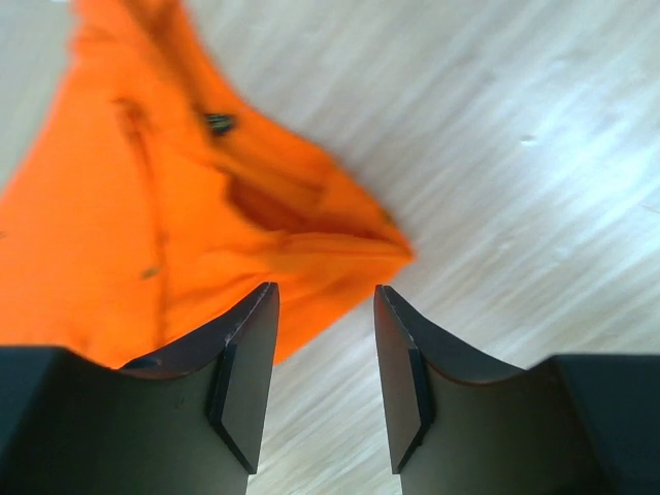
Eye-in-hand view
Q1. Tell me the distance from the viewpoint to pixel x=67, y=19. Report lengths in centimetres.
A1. 24.1 centimetres.

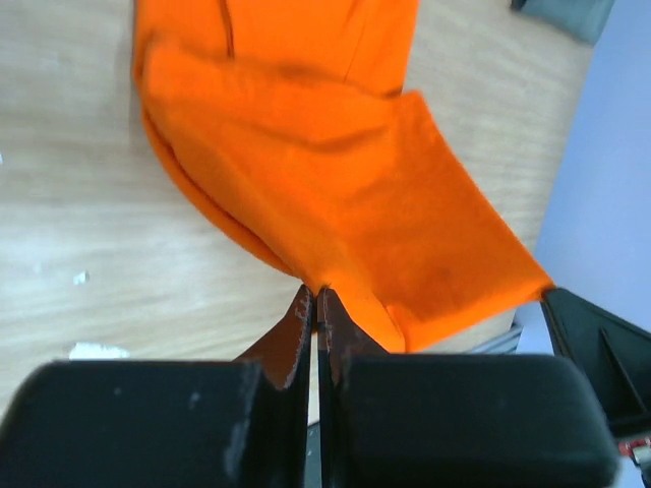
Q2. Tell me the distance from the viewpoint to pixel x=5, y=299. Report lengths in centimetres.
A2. 21.5 centimetres.

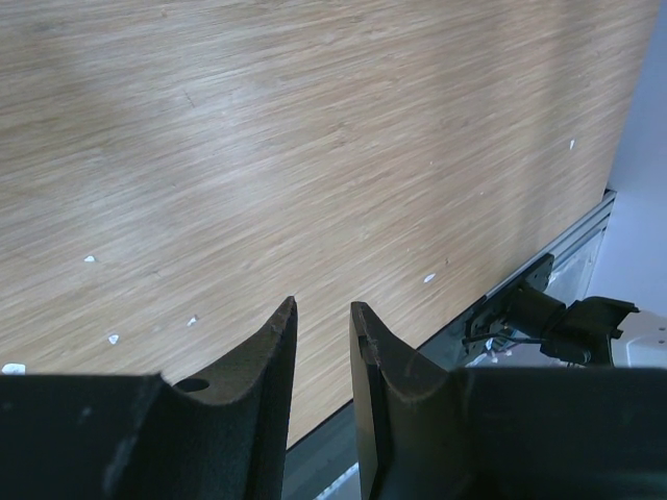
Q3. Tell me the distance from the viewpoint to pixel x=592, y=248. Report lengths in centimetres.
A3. 73.2 centimetres.

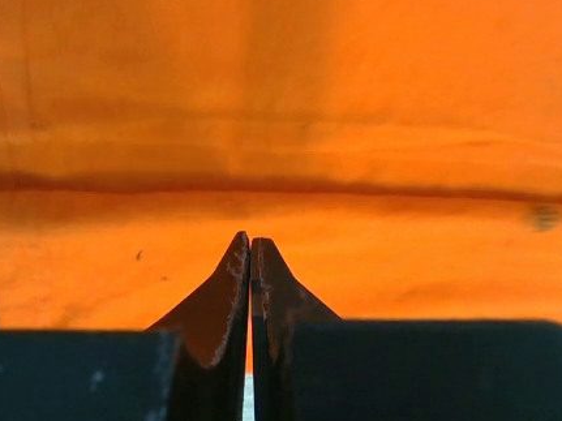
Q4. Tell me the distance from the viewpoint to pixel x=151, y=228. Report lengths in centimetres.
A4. 16.7 centimetres.

